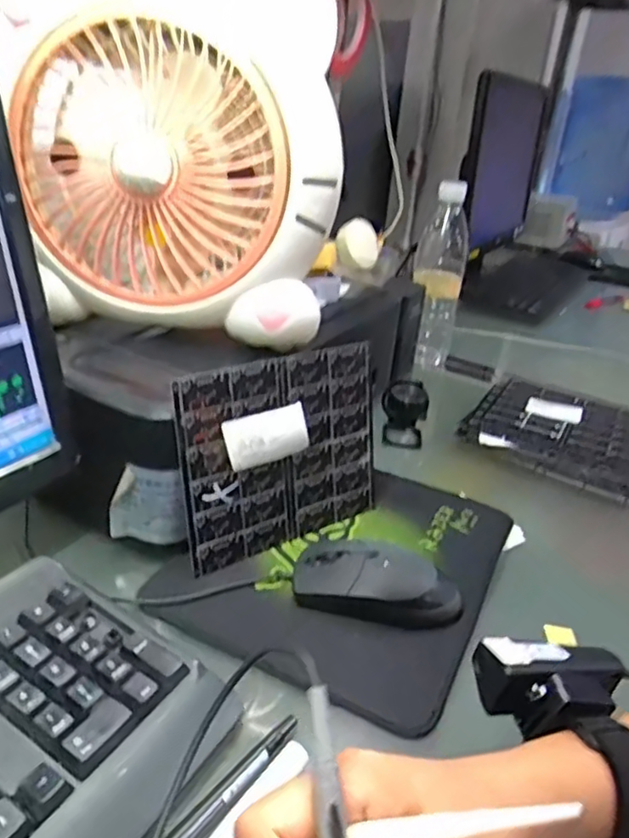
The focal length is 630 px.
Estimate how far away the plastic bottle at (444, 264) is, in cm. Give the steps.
Endpoints: (456, 180), (420, 368)
True span ≈ 25.1 cm
Apparent span = √((456 − 420)² + (368 − 180)²) = 191 px
Distance = focal length × true span ÷ apparent span = 630 × 25.1 ÷ 191 = 82.8 cm
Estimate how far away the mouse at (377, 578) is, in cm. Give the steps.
Endpoints: (294, 566), (462, 600)
True span ≈ 11.7 cm
Apparent span = √((462 − 294)² + (600 − 566)²) = 171 px
Distance = focal length × true span ÷ apparent span = 630 × 11.7 ÷ 171 = 43.1 cm
